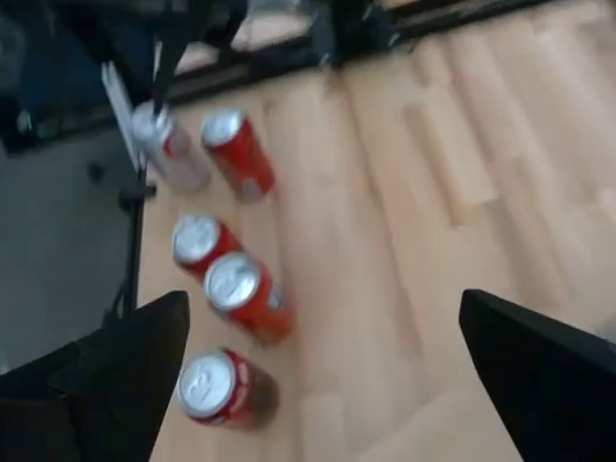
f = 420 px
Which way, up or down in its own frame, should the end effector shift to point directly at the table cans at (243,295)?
down
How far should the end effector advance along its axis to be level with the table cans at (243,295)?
around 0.235 meters
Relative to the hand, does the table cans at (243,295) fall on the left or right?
left
